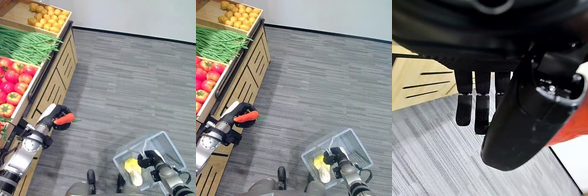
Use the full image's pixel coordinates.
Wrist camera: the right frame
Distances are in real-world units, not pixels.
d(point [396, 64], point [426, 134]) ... 0.512 m
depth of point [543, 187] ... 1.311 m
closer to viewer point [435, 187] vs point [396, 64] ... point [396, 64]
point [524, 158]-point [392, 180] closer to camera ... point [524, 158]
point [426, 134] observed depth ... 0.773 m
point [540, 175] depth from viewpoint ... 1.393 m
